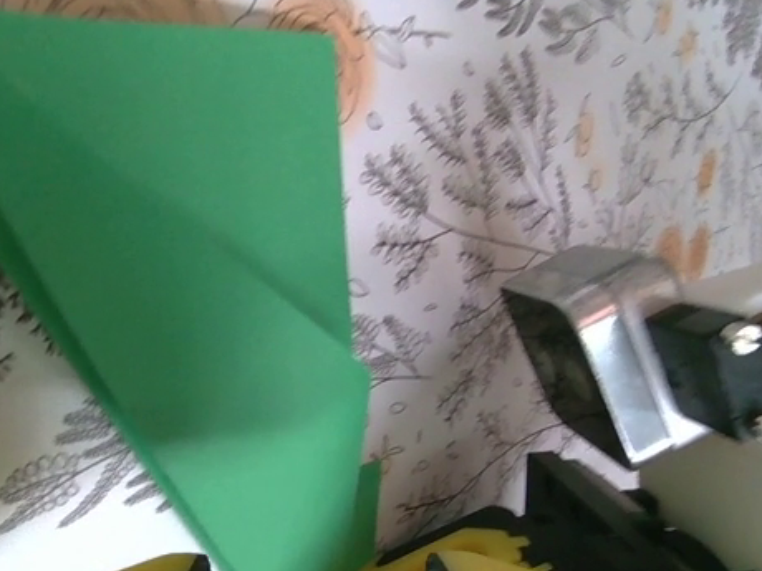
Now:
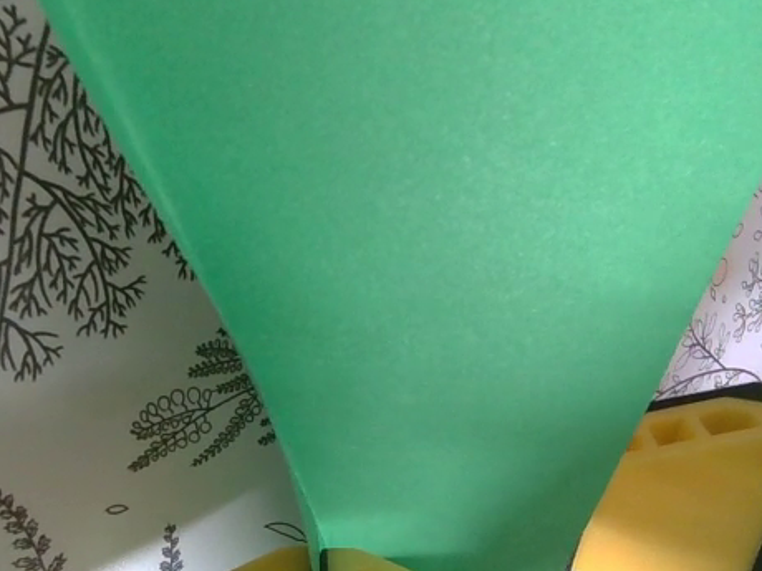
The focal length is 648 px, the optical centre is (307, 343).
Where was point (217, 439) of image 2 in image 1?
[84, 501]
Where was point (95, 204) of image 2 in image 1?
out of view
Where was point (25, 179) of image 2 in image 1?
out of view
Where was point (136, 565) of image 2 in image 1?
out of view
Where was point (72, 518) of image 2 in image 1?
out of view
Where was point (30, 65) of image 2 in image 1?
out of view
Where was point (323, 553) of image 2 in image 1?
on the gripper
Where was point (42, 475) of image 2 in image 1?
out of view
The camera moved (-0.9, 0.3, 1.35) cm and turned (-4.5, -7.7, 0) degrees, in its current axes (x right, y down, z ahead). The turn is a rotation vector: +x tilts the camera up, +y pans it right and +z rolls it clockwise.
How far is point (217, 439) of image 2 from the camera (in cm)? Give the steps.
Same point in image 1: (84, 501)
Lens distortion: small
Without the rotation = (84, 501) rotated by (4.5, 7.7, 0) degrees = (180, 443)
Shift in x = 180 - 217 = -37 px
Pixels from centre = 180 - 307 = -127 px
Depth = (focal length * move right - pixels from centre * move ahead) / shift = (648 * (-0.9) - (-127) * 1.35) / (-37) = (-583.2 - (-171.45)) / (-37) = -411.75 / (-37) = 11.1 cm
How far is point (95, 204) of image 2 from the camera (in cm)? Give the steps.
Same point in image 1: out of view, so can't triangulate
Estimated depth: about 8.4 cm
